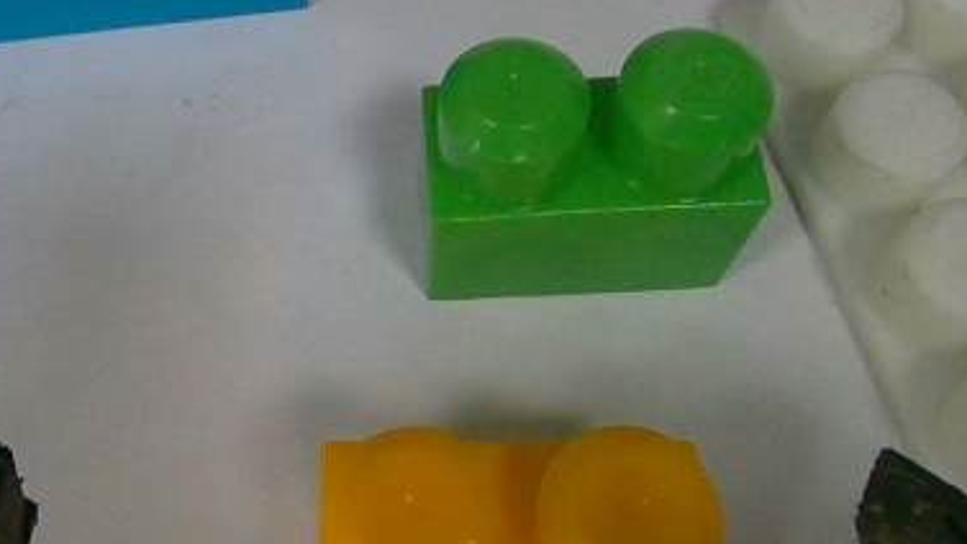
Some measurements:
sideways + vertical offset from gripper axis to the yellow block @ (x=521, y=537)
Right 19mm and down 43mm
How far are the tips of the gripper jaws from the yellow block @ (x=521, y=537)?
About 60mm
